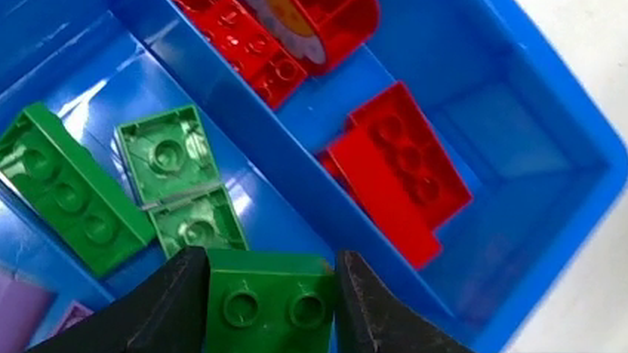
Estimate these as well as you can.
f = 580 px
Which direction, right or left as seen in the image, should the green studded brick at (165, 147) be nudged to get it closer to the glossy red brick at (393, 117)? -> Right.
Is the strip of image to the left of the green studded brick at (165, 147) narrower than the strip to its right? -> Yes.
